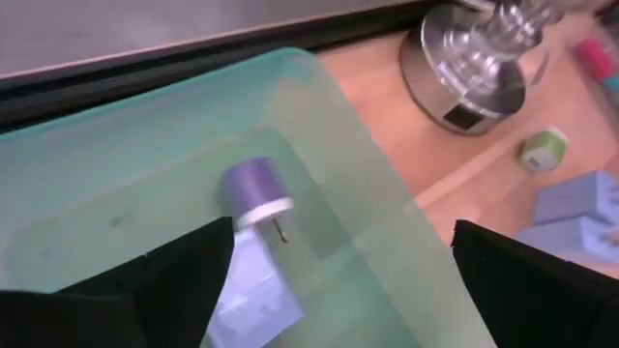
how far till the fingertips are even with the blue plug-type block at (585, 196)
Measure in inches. 5.8
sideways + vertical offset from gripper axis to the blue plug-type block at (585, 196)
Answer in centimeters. 22.2 right, then 5.0 down
